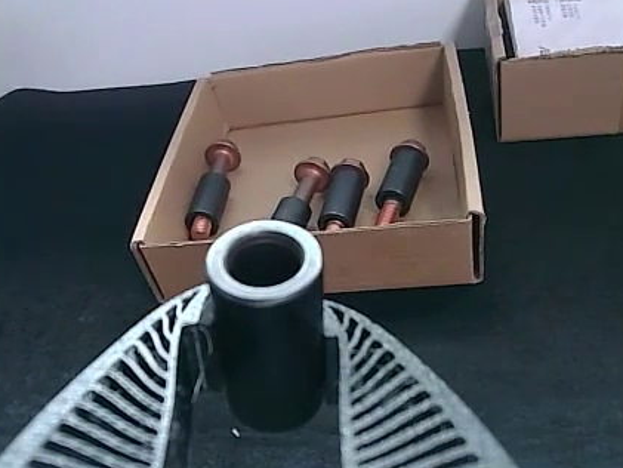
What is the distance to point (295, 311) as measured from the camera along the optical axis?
0.371 ft

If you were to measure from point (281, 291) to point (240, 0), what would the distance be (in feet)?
1.25

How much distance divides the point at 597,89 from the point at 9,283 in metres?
0.32

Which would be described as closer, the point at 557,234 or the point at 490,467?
the point at 490,467

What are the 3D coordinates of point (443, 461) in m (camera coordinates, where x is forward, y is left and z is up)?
(0.092, -0.017, -0.030)

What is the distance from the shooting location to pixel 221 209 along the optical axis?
35.0 centimetres

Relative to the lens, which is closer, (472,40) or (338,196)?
(338,196)

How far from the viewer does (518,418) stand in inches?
10.01

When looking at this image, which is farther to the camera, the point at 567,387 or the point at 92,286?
the point at 92,286

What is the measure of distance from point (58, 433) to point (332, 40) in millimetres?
408

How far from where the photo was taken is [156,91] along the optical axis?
49.5 centimetres

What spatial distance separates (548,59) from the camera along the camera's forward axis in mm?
337

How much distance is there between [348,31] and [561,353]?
0.896ft

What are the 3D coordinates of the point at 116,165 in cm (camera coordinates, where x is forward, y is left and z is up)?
(43.0, 12.7, 4.5)

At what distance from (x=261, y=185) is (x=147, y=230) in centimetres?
9.7

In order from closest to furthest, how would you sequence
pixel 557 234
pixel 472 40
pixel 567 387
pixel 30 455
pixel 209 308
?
pixel 30 455
pixel 209 308
pixel 567 387
pixel 557 234
pixel 472 40

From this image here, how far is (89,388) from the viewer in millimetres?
100

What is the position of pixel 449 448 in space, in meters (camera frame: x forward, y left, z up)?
(0.094, -0.019, -0.029)

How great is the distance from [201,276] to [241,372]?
0.595 ft

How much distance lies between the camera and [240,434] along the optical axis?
0.895 feet

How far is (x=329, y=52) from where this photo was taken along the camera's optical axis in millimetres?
469

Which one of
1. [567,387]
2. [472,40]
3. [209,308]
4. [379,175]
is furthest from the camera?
[472,40]

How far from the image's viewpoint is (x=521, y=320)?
287mm
